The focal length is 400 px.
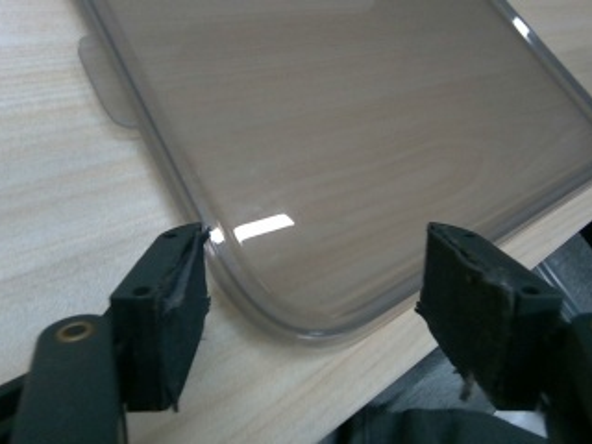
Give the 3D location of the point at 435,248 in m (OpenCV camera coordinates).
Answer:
(0.031, 0.006, 0.091)

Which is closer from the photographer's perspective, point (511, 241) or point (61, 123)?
point (61, 123)

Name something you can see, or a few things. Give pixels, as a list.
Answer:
- clear smoky plastic lid (372,139)

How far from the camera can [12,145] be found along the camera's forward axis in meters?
0.12

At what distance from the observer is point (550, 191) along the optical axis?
0.777ft

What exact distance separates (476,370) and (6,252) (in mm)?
120

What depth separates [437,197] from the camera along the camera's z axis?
0.634ft

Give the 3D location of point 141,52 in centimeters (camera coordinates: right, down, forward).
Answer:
(-6.2, -6.8, 16.0)

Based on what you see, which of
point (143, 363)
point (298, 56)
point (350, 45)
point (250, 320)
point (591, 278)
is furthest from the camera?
point (591, 278)

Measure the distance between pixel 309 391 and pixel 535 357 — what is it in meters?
0.07

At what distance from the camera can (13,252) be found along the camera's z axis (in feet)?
0.36

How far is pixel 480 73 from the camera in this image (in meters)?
0.27

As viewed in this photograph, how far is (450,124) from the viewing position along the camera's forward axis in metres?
0.23

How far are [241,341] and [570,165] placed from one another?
0.25m

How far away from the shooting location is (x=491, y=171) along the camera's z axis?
22.1 cm

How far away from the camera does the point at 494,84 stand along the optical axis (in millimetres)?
270

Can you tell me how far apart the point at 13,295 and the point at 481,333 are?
0.372ft

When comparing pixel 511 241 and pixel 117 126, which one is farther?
pixel 511 241
